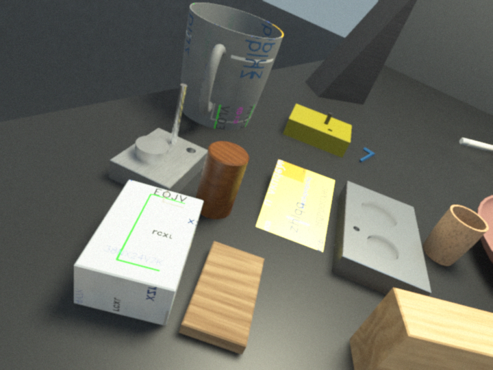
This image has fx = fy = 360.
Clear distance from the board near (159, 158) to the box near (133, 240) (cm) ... 2.2 centimeters
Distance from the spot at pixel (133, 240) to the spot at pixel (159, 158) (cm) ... 9.9 centimeters
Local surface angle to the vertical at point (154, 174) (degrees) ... 90 deg
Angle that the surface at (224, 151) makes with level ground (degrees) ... 0 deg
